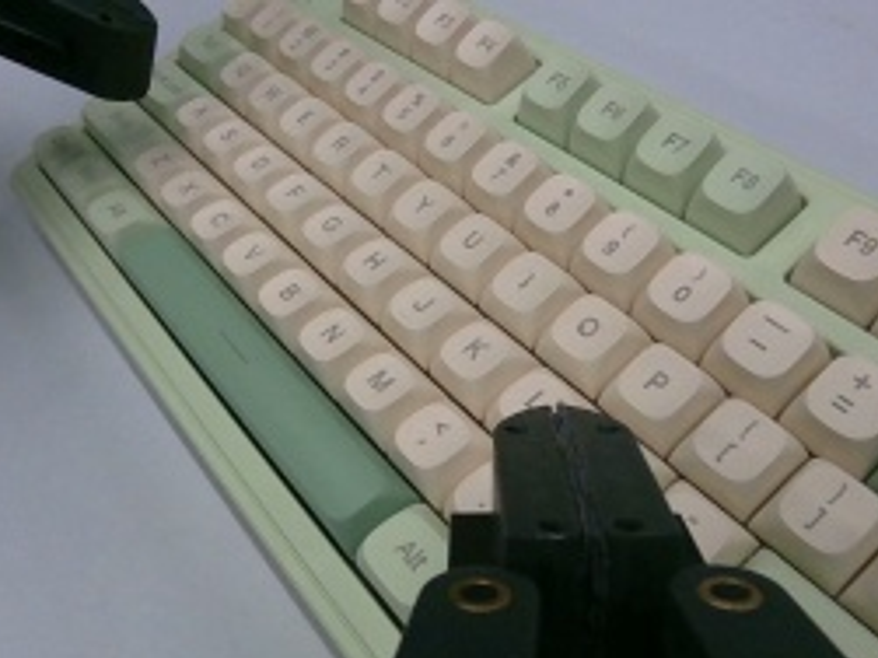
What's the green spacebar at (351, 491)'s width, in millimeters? approximately 17 mm
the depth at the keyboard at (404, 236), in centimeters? approximately 18.4 cm
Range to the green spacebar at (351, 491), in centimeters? approximately 14.9 cm
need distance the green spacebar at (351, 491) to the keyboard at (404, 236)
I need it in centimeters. approximately 6.9 cm
